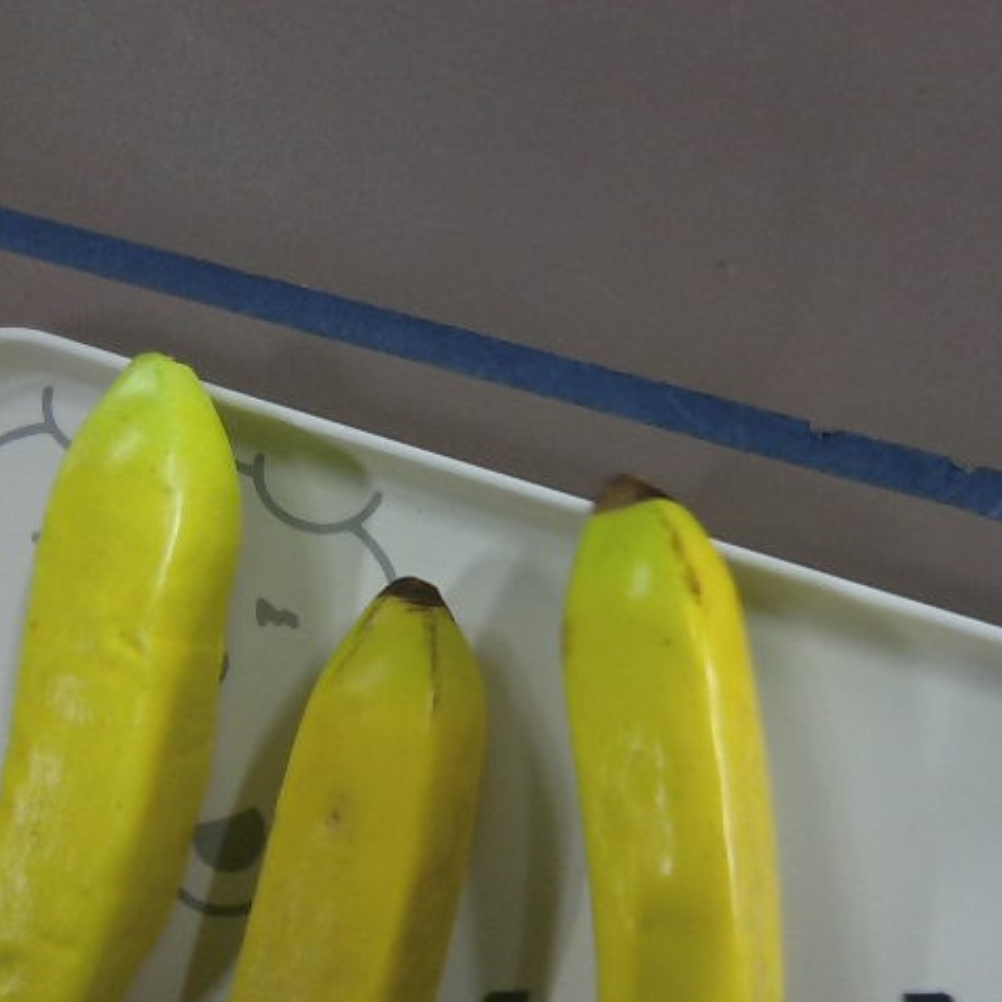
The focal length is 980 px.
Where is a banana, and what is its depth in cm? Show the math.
Pixel: (660, 696)
Endpoints: (576, 758), (761, 738)
Apparent span = √((761 − 576)² + (758 − 738)²) = 186 px
Physical span ≈ 3.3 cm
Depth = focal length × physical span / apparent span = 980 × 3.3 / 186 = 17.4 cm
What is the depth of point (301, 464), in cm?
22.2
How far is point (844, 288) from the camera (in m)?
0.215
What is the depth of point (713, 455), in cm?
21.4
